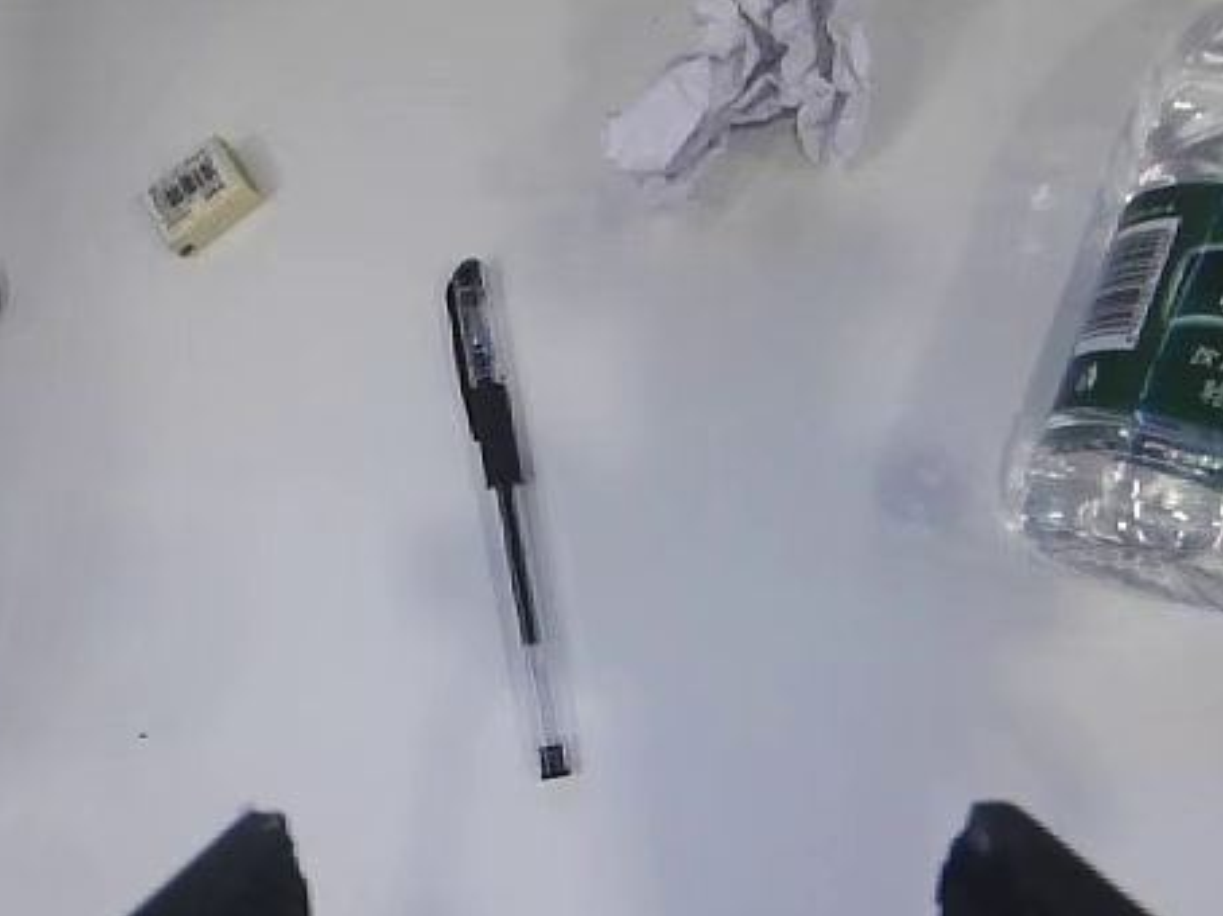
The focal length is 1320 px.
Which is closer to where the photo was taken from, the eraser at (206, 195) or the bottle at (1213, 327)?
bottle

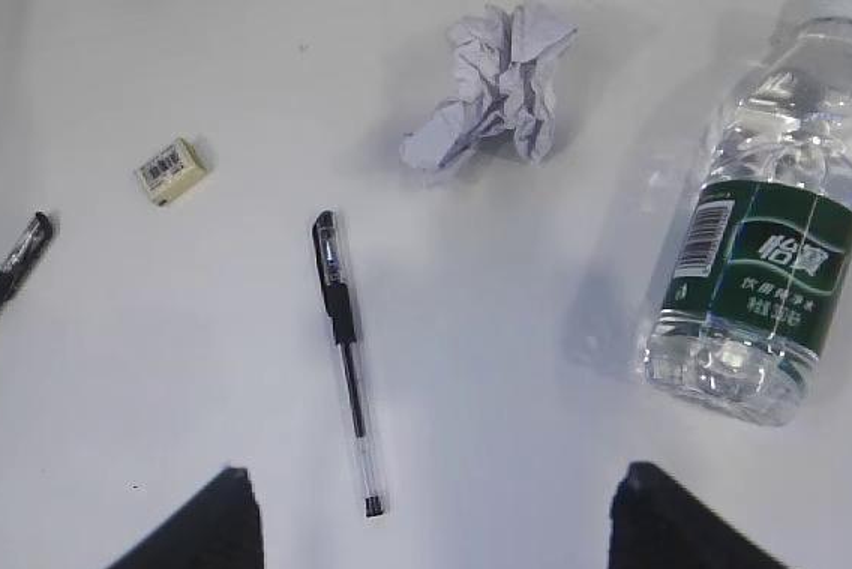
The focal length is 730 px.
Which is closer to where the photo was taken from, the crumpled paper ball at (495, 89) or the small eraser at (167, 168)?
crumpled paper ball

